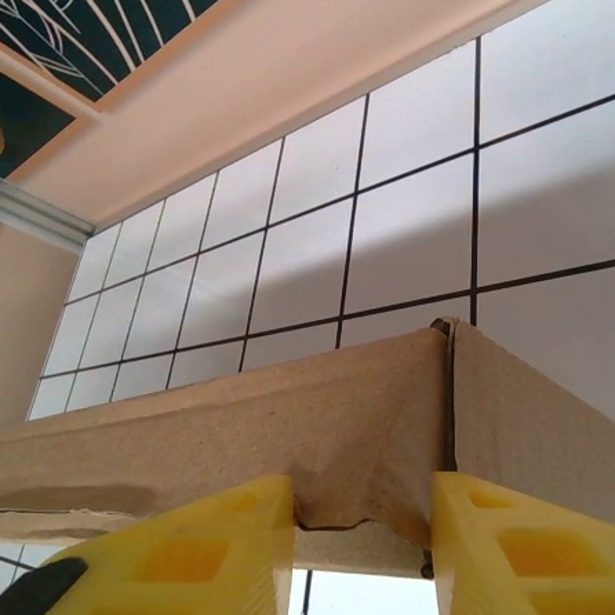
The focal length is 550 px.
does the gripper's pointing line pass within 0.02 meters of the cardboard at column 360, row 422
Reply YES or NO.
YES
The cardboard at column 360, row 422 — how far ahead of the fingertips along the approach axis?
0.011 meters
